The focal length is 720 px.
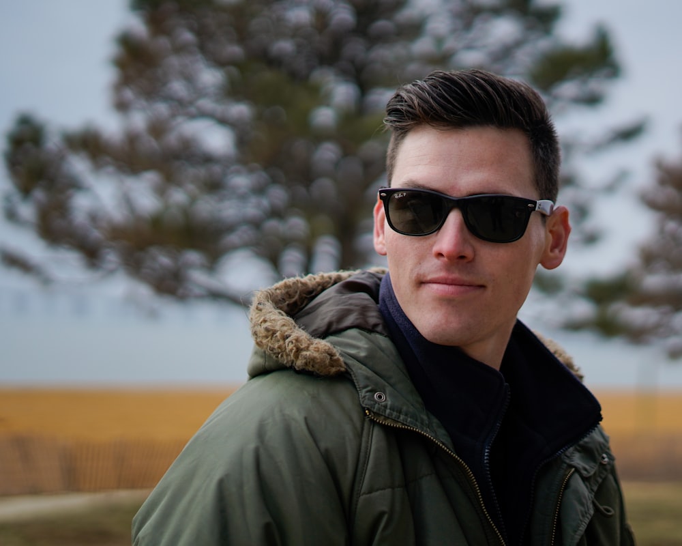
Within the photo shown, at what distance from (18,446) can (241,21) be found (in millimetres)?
5635

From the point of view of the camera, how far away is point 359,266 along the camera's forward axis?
8961 millimetres

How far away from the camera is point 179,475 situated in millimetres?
1297

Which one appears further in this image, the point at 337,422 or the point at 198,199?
the point at 198,199

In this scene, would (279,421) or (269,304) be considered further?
(269,304)

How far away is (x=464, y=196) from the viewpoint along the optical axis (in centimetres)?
159

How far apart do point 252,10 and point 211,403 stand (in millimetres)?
7091

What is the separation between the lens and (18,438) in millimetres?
8219

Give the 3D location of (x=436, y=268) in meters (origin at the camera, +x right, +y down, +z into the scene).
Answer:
(0.21, -0.01, 1.57)

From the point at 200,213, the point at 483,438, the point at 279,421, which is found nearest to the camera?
the point at 279,421

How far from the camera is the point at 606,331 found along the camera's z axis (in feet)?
30.0

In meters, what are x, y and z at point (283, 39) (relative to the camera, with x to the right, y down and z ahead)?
(-0.74, -2.98, 9.25)

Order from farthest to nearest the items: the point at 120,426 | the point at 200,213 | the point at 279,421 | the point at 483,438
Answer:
the point at 120,426
the point at 200,213
the point at 483,438
the point at 279,421

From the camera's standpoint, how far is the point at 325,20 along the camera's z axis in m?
9.33

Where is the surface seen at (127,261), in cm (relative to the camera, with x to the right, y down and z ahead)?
(-258, -14, 877)

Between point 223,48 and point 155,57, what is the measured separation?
0.89m

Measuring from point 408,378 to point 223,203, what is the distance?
773cm

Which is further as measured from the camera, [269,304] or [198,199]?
[198,199]

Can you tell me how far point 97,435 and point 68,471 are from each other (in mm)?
761

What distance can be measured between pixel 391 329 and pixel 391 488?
1.35 feet

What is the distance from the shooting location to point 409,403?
1456 millimetres

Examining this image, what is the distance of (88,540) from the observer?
7.15 meters

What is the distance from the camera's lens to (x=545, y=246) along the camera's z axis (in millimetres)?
1836
